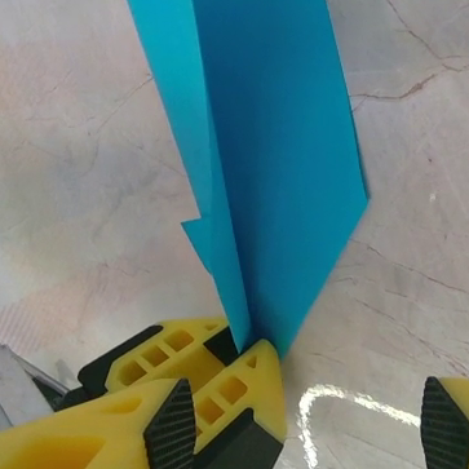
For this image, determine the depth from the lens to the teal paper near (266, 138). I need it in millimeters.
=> 186
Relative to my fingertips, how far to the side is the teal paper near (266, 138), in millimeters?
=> 14 left
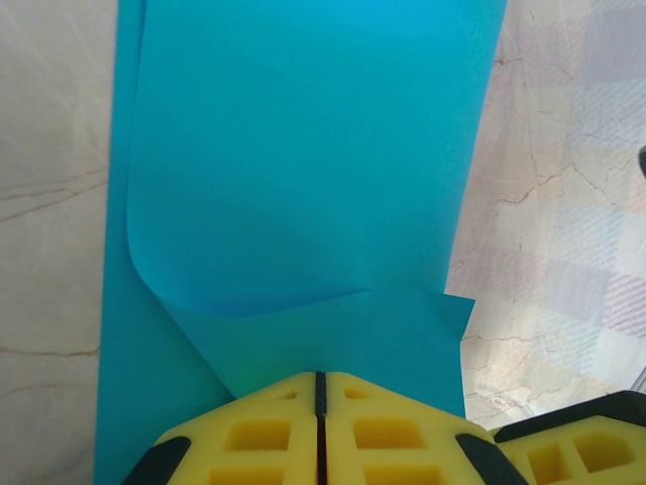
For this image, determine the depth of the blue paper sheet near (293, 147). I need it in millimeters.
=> 77
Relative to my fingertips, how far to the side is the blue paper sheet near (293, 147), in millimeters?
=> 5 left
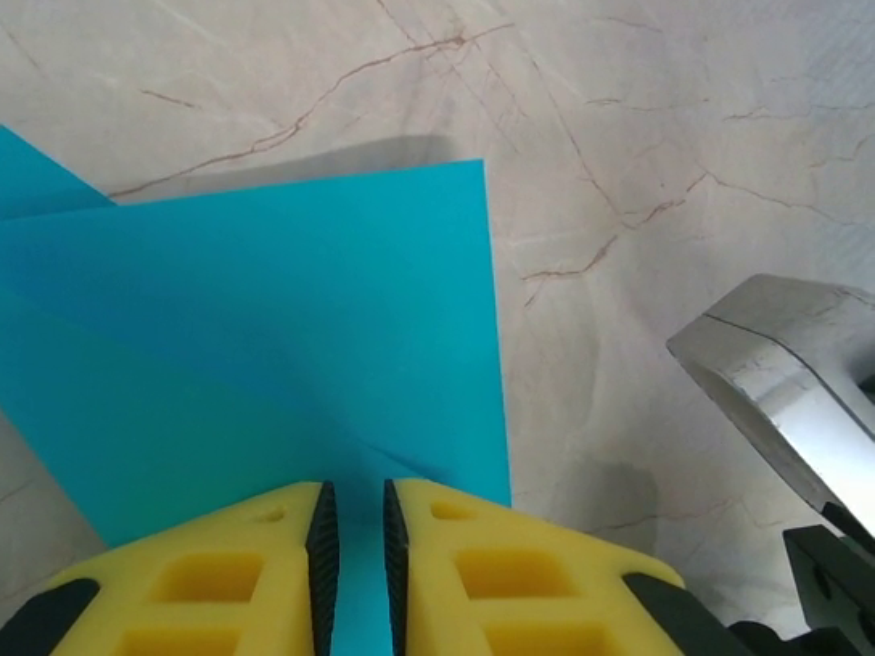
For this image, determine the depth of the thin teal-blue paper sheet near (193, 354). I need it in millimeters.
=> 83
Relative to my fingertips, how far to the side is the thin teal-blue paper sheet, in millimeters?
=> 21 left
